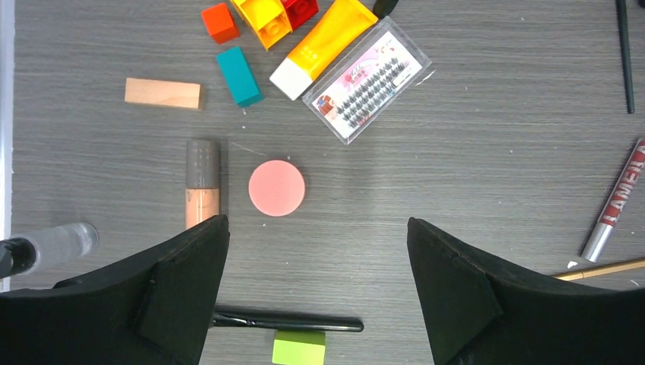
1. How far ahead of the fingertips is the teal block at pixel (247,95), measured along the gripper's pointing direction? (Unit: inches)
7.1 inches.
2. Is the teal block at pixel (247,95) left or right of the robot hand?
Left.
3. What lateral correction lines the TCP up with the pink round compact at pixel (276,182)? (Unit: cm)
Left: 4.2 centimeters.
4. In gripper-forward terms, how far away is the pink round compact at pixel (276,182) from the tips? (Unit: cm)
12.4 centimeters.
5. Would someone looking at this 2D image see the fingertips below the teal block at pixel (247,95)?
Yes.
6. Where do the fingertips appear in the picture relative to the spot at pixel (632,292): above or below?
Above.
